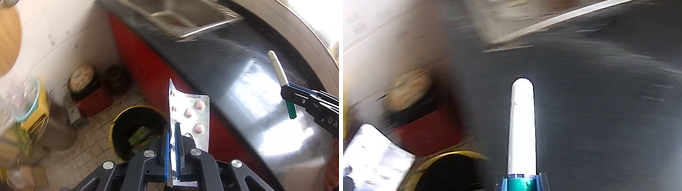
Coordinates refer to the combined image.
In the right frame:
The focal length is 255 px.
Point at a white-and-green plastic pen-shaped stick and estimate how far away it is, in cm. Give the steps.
Pixel: (522, 140)
Opposite edges: (508, 174), (536, 174)
Size in pixels = 536 - 508 = 28 px
Actual size ≈ 1.3 cm
Distance from the camera = focal length · actual size / size in pixels = 255 · 1.3 / 28 = 11.8 cm
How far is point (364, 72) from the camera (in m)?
1.015
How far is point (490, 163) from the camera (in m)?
0.264
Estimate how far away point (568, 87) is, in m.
0.297
